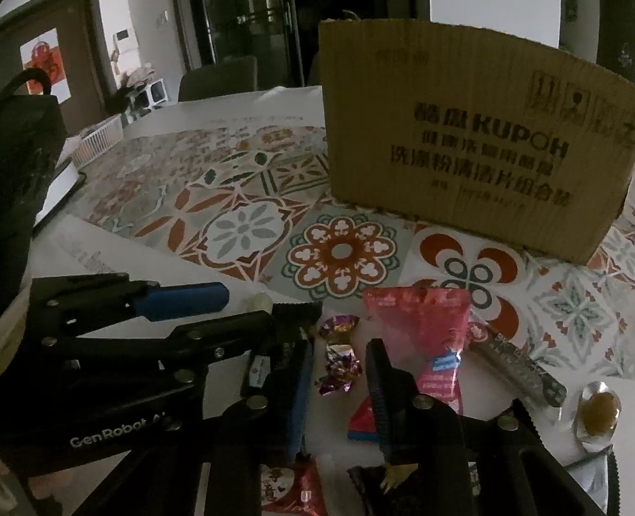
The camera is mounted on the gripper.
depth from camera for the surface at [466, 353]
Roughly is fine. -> 136 mm
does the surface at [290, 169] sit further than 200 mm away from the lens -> yes
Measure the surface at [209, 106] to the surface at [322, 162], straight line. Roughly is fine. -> 564 mm
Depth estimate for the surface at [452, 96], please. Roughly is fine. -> 137 mm
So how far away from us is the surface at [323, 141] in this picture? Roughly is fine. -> 354 mm
